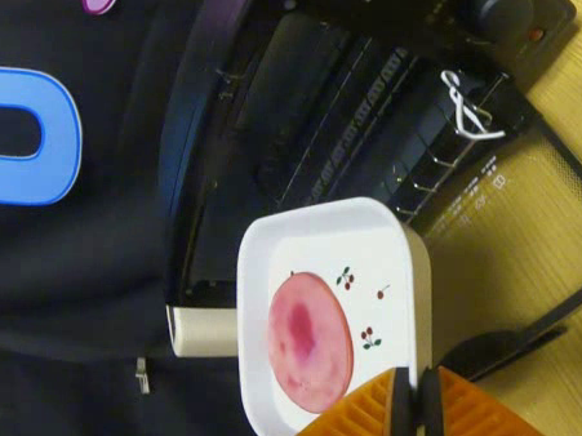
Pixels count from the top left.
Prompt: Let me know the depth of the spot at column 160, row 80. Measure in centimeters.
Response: The depth is 61.4 cm.

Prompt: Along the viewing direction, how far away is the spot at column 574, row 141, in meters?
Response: Depth: 0.207 m.

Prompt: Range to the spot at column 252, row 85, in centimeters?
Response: The spot at column 252, row 85 sits about 18.9 cm away.

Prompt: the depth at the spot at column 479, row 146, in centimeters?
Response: Its depth is about 22.1 cm.

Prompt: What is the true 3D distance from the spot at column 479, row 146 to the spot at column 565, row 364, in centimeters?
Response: About 16.7 cm, straight-line.

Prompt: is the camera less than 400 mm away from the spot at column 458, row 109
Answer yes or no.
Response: Yes

